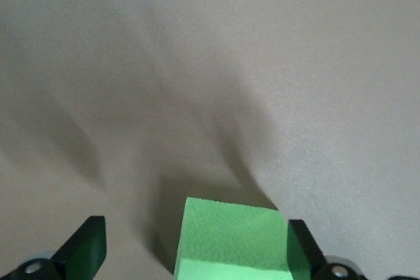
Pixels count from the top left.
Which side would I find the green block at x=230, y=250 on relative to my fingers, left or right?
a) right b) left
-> a
